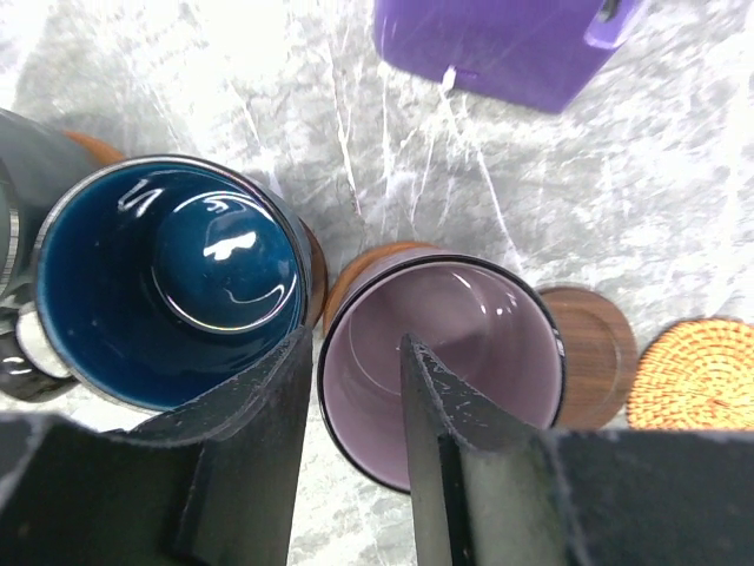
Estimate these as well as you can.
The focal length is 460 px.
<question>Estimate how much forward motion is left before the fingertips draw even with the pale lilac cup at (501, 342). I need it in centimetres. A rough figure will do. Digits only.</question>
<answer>4</answer>
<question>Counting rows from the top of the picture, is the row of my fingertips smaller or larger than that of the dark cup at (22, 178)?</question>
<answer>larger</answer>
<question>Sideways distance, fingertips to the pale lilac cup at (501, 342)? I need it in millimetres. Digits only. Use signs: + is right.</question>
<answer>64</answer>
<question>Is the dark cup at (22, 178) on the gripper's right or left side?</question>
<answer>left</answer>
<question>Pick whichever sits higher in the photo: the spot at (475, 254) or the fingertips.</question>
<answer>the spot at (475, 254)</answer>
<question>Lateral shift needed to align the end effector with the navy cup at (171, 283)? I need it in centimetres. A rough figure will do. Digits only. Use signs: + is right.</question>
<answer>-10</answer>
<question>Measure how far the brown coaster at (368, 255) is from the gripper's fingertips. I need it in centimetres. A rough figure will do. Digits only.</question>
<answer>10</answer>
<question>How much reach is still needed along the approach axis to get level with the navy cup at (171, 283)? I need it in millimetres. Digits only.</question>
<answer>62</answer>
